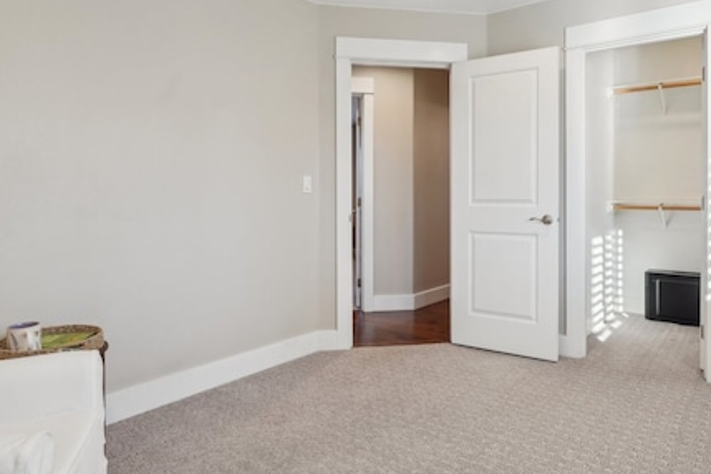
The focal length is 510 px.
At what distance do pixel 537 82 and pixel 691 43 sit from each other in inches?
77.3

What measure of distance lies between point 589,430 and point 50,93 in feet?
9.51

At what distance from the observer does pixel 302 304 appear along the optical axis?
12.1ft

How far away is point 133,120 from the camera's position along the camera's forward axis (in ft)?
8.75

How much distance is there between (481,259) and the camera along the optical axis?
367 cm

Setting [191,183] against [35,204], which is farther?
[191,183]

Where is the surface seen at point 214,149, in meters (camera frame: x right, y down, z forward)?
(-0.81, -0.52, 3.05)

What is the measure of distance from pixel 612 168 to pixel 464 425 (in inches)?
128

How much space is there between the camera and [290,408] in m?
2.76

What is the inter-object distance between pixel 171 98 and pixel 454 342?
2.52m

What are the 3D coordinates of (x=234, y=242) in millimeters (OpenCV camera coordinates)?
(-726, 26, 3208)

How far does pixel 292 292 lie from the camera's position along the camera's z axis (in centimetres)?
361

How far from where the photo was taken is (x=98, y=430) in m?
1.75

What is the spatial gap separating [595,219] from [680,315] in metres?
1.10

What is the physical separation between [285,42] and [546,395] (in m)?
2.75

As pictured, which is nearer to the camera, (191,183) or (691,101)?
(191,183)

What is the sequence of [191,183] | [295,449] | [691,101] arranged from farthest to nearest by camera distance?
[691,101] → [191,183] → [295,449]

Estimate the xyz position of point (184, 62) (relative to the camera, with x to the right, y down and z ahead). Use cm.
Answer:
(-93, -97, 285)

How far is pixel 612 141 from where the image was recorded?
4581 millimetres

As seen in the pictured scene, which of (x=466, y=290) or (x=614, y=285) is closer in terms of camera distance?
(x=466, y=290)

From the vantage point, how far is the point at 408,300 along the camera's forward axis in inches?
198

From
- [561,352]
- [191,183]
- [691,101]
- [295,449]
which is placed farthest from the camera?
[691,101]

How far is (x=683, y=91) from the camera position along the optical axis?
4.17 m
